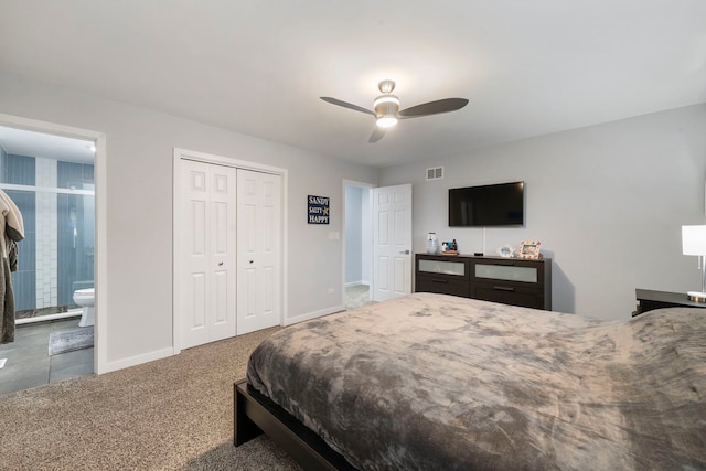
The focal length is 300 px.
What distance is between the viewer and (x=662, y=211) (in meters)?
3.00

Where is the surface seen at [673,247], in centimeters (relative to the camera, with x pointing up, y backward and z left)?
(-12, -295, -320)

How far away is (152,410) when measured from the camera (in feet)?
6.97

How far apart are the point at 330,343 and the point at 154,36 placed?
2.19 m

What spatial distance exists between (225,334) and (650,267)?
186 inches

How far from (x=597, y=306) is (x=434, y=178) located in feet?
8.80

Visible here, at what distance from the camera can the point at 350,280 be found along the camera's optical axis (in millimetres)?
7082

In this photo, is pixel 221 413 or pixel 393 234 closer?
pixel 221 413

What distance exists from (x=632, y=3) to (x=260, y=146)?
353 centimetres

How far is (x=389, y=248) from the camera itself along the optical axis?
5262 mm

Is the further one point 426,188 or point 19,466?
point 426,188

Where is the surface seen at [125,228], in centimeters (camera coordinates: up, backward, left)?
(6, -284, 219)

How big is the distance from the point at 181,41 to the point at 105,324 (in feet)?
8.26

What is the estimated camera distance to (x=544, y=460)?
2.56 feet

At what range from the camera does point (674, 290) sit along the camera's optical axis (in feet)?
9.66

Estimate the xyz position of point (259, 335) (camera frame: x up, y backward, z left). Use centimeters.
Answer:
(-126, -370, 117)

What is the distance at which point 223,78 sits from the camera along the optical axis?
2389 millimetres

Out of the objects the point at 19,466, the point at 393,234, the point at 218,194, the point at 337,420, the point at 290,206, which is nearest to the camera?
the point at 337,420

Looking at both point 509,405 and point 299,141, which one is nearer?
point 509,405

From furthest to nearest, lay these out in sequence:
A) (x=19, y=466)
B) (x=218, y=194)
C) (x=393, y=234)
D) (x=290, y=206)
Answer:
(x=393, y=234), (x=290, y=206), (x=218, y=194), (x=19, y=466)

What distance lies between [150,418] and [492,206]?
4239 mm

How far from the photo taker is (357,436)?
112cm

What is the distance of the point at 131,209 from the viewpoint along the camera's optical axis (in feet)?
9.44
